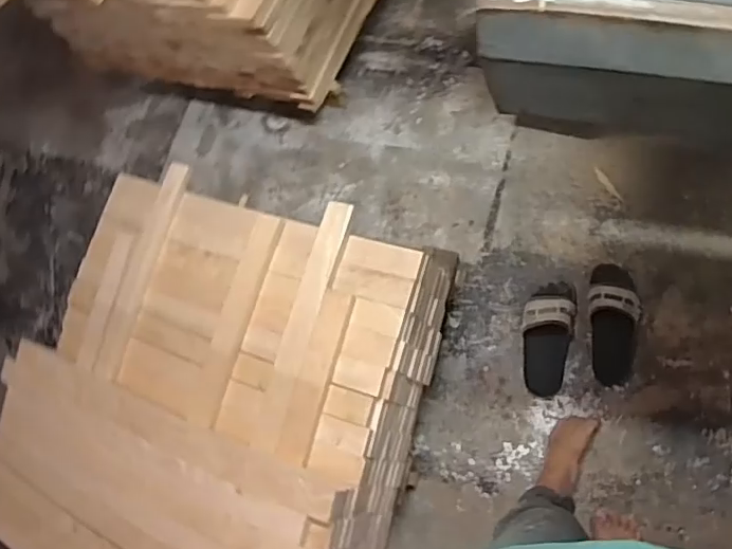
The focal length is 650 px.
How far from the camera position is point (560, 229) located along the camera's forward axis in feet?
4.864

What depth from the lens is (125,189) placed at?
1510 millimetres

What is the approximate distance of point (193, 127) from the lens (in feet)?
6.366

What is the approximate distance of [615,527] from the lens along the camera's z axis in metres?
1.234

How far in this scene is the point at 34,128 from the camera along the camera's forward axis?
2.105 meters

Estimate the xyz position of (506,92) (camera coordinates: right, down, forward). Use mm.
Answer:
(148, -194, 666)

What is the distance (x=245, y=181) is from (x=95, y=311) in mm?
588

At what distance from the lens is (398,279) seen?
123.0 centimetres

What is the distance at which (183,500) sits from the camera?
1120 mm

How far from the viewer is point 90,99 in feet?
6.835

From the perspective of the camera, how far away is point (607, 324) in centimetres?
136.9

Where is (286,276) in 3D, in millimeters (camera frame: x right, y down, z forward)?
(-159, 7, 1299)

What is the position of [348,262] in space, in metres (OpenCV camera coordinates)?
(-0.034, -0.023, 1.280)
